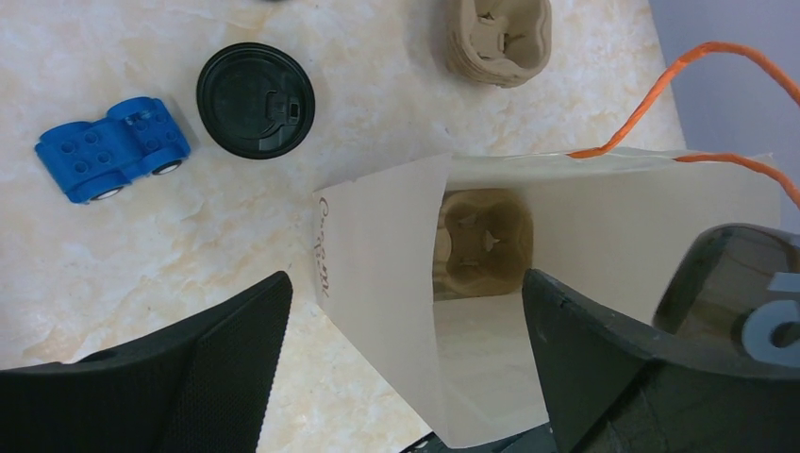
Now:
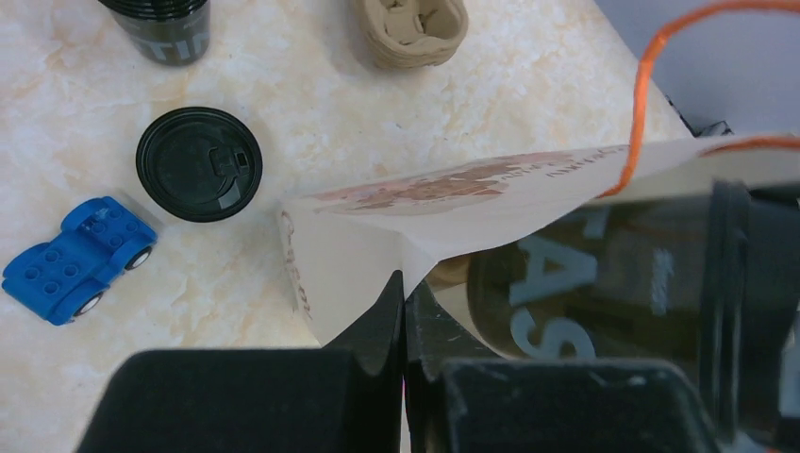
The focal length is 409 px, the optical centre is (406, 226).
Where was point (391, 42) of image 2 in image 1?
[470, 51]
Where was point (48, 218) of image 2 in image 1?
[96, 99]
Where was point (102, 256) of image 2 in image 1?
[135, 154]
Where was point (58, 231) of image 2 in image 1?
[102, 116]
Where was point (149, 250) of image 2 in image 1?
[179, 163]
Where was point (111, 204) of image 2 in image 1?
[159, 107]
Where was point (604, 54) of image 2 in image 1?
[658, 131]
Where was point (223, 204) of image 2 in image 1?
[262, 146]
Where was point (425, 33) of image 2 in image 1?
[505, 54]
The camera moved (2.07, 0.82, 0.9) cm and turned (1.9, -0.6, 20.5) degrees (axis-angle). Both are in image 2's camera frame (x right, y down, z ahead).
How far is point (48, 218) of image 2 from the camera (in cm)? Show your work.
Same point in image 1: (96, 99)
Lens distortion: small
Without the rotation = (96, 99) rotated by (-1.9, 0.6, -20.5) degrees = (82, 228)
Parallax in x = 82 - 48 = 34 px
Pixels from centre = 82 - 406 = -324 px
Depth = (focal length * move right - pixels from centre * move ahead) / parallax = (409 * 2.07 - (-324) * 0.9) / 34 = (846.63 - (-291.6)) / 34 = 1138.23 / 34 = 33.5 cm
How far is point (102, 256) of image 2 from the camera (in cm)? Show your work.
Same point in image 1: (135, 154)
Lens distortion: small
Without the rotation = (135, 154) rotated by (-1.9, 0.6, -20.5) degrees = (136, 266)
Parallax in x = 136 - 102 = 34 px
Pixels from centre = 136 - 406 = -270 px
Depth = (focal length * move right - pixels from centre * move ahead) / parallax = (409 * 2.07 - (-270) * 0.9) / 34 = (846.63 - (-243)) / 34 = 1089.63 / 34 = 32.0 cm
